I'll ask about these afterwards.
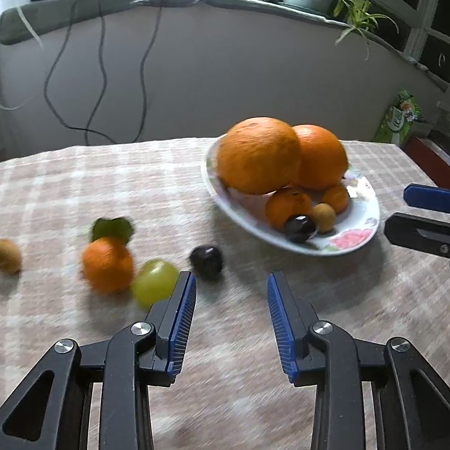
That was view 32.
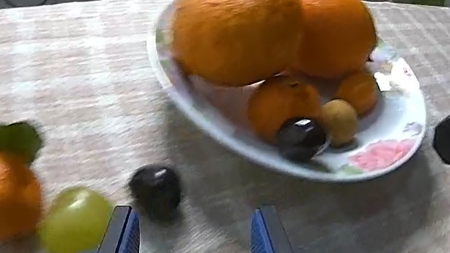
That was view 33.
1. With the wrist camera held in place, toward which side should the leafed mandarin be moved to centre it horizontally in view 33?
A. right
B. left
A
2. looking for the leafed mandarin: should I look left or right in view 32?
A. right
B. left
B
